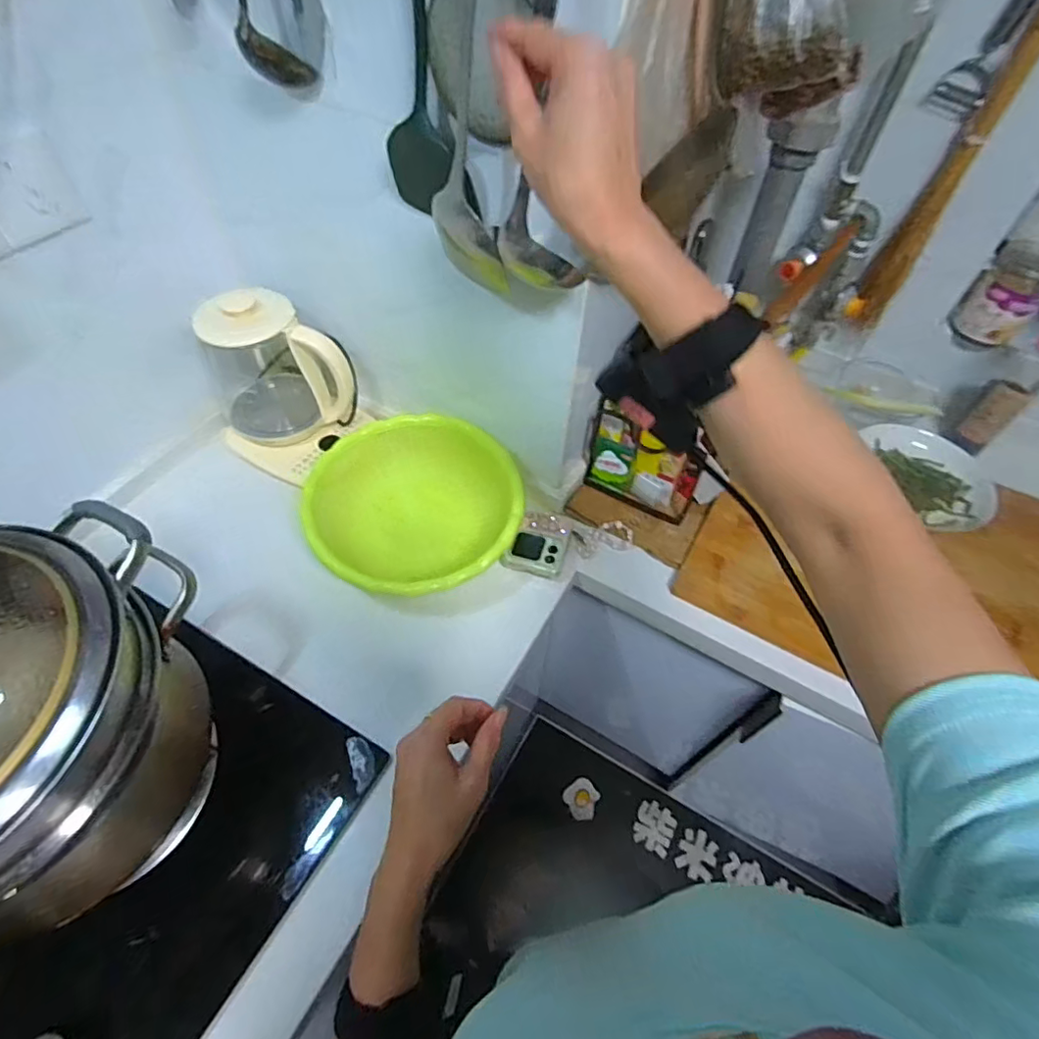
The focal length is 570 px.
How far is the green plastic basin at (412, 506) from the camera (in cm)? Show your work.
Endpoints: (299, 506), (525, 506)
Physical size ≈ 30.4 cm
Apparent size = 525 − 299 = 226 px
Depth = focal length × physical size ÷ apparent size = 570 × 30.4 ÷ 226 = 76.7 cm
